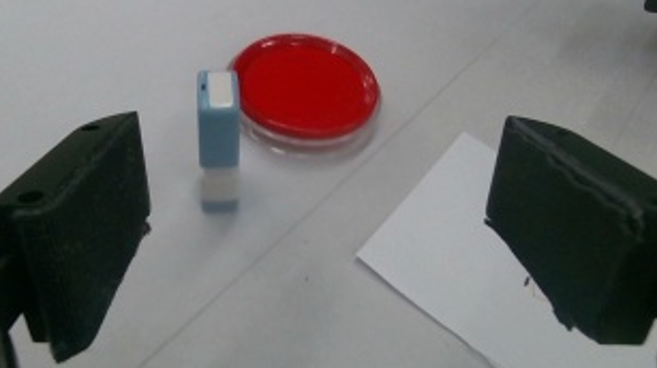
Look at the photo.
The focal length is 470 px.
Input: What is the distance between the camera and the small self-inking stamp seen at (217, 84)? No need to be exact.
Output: 6 inches
